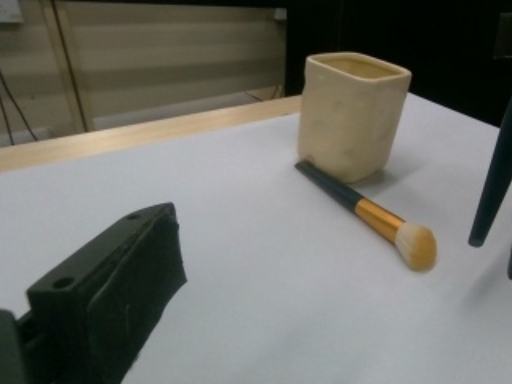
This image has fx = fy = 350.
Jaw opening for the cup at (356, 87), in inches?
3.9 inches wide.

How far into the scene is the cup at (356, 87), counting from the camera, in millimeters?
About 289 millimeters.

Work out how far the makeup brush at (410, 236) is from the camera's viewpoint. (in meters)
0.262 meters, roughly.

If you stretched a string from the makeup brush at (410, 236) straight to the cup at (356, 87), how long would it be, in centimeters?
~12.9 centimeters

